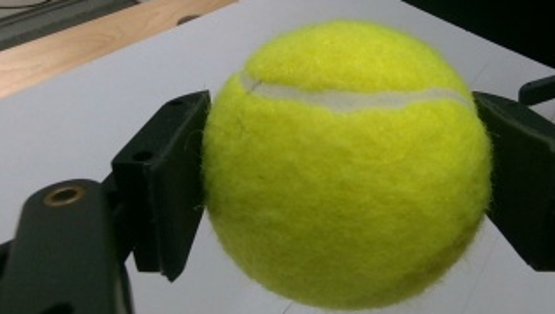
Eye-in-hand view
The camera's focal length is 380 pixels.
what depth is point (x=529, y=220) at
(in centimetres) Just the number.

7.8

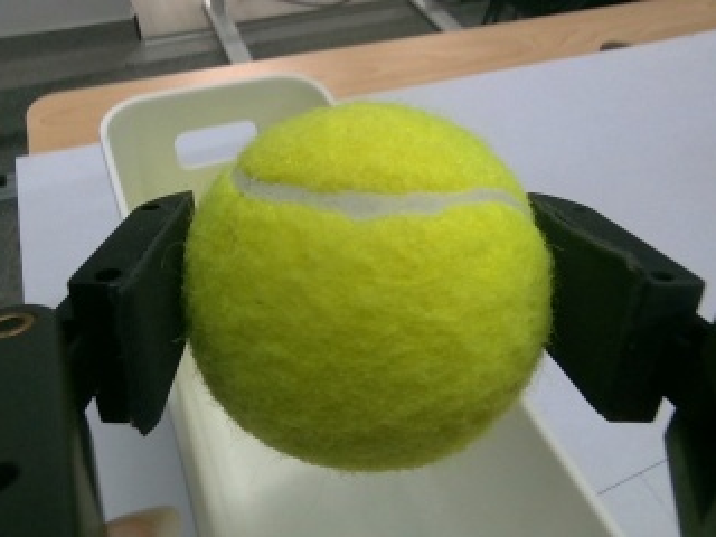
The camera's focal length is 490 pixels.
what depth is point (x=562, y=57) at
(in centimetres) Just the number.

49.2

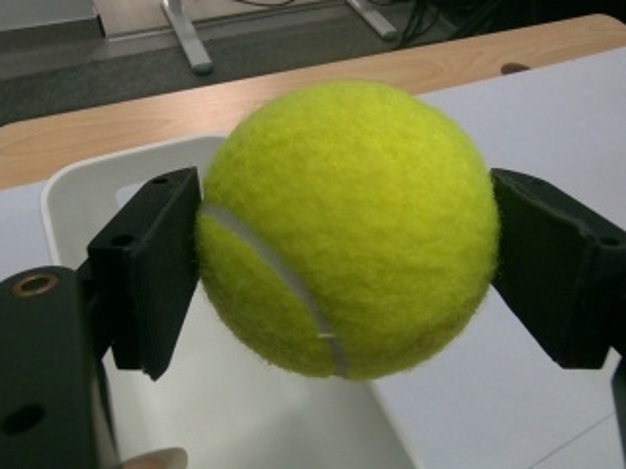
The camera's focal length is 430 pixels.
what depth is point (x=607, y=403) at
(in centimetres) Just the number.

25.7

